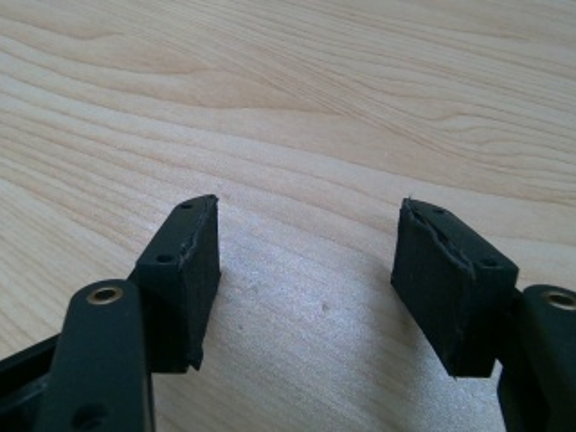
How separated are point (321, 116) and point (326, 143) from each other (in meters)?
0.014

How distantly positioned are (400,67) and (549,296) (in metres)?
0.127

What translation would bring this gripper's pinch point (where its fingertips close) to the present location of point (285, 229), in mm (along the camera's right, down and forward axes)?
(-6, -2, 5)

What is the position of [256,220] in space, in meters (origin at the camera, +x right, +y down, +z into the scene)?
(-0.010, 0.001, 0.119)

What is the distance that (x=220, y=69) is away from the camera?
162 mm

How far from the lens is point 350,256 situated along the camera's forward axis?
113 mm

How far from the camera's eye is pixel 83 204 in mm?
119

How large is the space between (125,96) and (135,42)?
0.123ft

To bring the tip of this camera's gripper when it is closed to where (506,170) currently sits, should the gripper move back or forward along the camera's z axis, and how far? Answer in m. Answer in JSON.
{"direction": "forward", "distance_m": 0.023}

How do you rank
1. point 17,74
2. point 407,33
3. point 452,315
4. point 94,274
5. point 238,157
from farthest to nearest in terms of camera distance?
point 407,33 > point 17,74 > point 238,157 > point 94,274 > point 452,315

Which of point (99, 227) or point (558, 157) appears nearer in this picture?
point (99, 227)

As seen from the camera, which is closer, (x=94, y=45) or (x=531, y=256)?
(x=531, y=256)

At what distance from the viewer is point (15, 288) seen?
102mm

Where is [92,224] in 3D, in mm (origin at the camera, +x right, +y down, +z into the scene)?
(-59, 2, 115)

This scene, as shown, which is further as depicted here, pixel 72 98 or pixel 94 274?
pixel 72 98

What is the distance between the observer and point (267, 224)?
0.118m

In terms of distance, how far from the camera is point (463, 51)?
0.176 m

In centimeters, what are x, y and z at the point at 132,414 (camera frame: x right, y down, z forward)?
(-1.8, 2.3, 4.4)

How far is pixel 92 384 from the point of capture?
0.048 meters

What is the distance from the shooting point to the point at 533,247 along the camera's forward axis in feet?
0.386

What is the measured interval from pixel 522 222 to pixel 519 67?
0.282 feet

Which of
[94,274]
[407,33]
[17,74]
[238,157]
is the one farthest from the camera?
[407,33]

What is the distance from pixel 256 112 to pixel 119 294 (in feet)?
0.324

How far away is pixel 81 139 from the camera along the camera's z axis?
135mm

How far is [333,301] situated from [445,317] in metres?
0.035

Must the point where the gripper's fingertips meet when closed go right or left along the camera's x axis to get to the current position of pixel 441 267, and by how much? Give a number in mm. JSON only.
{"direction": "right", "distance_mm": 24}

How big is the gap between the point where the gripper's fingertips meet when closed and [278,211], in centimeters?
1.4
